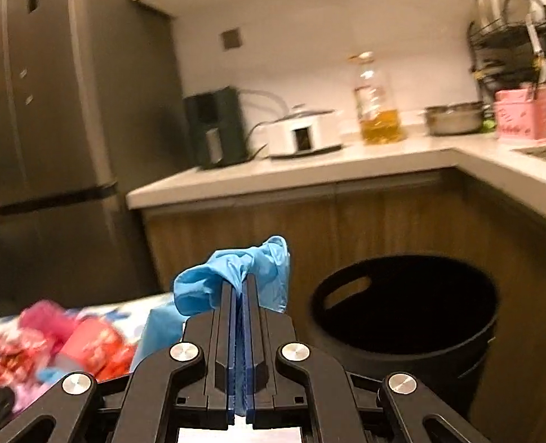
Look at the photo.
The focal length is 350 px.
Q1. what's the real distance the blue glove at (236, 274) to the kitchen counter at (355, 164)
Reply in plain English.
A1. roughly 780 millimeters

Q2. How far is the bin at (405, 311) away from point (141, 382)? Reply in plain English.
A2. Straight line: 459 millimeters.

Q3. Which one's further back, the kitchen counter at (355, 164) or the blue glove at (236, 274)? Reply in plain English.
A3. The farther one is the kitchen counter.

